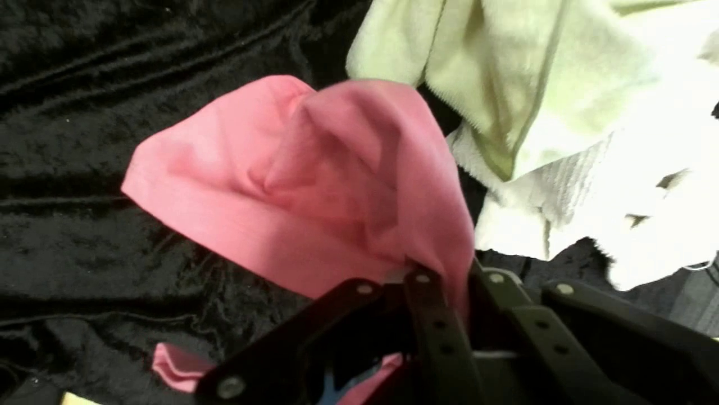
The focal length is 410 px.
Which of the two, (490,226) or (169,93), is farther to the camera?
(490,226)

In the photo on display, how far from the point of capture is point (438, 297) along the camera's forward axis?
0.115 meters

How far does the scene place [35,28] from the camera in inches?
10.40

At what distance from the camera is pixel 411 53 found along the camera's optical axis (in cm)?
26.7

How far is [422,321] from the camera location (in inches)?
3.87

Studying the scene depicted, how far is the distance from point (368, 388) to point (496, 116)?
19.9 centimetres

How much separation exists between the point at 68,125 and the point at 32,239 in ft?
0.277

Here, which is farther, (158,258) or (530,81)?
(158,258)

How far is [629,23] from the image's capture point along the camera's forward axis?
203 mm

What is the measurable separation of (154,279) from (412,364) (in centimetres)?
27.9

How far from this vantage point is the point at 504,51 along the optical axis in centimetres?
22.7

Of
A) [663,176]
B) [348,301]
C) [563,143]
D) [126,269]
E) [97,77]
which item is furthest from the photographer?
[663,176]

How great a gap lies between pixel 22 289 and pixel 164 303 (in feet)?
0.304

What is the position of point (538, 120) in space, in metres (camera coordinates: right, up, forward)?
(0.103, 0.049, 0.238)

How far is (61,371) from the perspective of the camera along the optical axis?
294 mm

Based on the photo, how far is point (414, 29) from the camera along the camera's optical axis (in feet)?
0.844

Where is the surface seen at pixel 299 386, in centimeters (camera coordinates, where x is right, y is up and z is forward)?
(-1.3, -3.9, 8.8)

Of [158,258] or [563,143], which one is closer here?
[563,143]

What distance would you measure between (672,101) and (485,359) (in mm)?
380

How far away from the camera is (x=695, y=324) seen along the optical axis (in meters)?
0.473

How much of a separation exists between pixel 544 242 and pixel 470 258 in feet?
0.928

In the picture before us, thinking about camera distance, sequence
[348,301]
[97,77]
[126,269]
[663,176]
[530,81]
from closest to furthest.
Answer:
1. [348,301]
2. [530,81]
3. [97,77]
4. [126,269]
5. [663,176]

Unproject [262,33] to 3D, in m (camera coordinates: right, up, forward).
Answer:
(-0.071, 0.123, 0.297)
